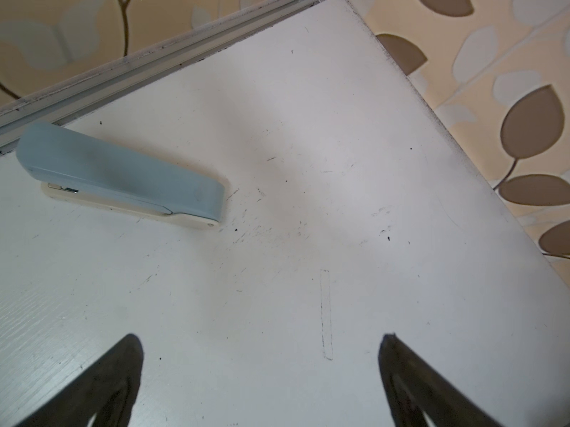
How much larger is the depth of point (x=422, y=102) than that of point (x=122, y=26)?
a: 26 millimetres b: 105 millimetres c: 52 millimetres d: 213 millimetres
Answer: d: 213 millimetres
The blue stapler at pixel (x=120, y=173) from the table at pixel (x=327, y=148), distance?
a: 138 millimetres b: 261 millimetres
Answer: b: 261 millimetres
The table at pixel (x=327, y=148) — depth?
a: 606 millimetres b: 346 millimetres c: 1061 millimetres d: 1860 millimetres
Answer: b: 346 millimetres
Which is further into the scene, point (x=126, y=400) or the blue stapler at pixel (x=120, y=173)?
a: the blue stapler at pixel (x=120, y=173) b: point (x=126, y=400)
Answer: a: the blue stapler at pixel (x=120, y=173)
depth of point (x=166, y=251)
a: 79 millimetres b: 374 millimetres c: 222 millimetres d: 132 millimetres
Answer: c: 222 millimetres
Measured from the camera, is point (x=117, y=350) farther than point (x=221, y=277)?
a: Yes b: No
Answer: b: No
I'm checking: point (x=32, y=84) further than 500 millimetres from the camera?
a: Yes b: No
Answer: b: No
